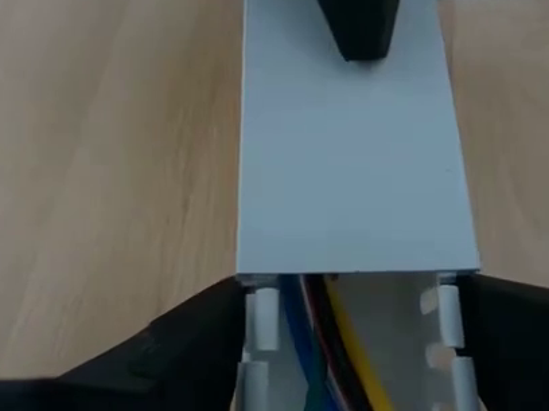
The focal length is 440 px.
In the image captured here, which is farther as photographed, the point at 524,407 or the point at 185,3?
the point at 185,3

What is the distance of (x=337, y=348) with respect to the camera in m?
0.104

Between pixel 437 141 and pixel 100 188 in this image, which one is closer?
pixel 437 141

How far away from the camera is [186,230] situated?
0.470ft

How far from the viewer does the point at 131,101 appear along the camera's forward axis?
0.531 ft

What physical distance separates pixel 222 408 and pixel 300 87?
0.068 meters

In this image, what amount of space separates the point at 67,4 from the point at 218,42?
6.2cm

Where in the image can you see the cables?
(341, 367)

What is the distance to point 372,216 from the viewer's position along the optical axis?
8.6 centimetres

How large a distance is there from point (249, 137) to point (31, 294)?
0.296 ft

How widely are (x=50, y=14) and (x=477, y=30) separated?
0.552ft

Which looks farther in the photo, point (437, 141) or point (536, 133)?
point (536, 133)

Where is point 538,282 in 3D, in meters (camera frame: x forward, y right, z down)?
(0.133, 0.085, 0.025)

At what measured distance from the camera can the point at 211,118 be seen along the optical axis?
0.158 metres

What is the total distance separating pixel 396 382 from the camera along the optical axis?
0.118m

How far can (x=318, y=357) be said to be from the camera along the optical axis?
106 millimetres

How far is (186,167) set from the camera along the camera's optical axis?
5.97 inches

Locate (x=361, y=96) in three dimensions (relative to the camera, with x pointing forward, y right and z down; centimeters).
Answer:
(9.6, 1.9, -2.4)
